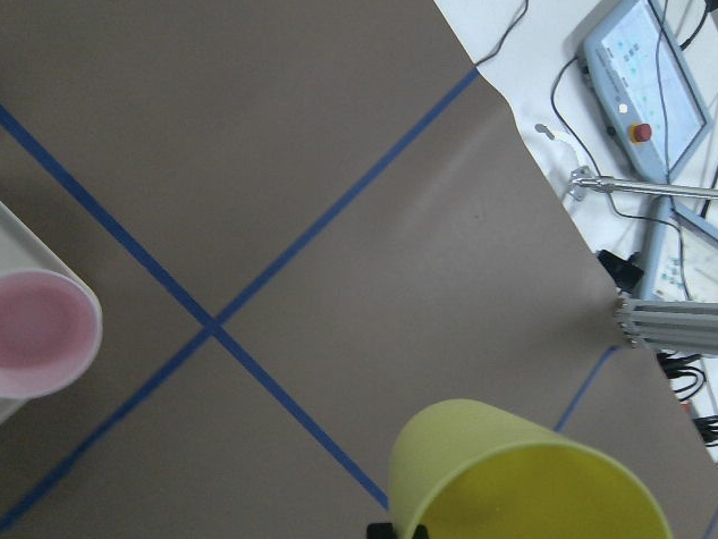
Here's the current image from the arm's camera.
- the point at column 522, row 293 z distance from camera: 607 millimetres.
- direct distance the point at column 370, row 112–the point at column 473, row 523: 391 millimetres.
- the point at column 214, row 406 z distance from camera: 442 millimetres.
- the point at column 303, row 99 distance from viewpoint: 489 millimetres.
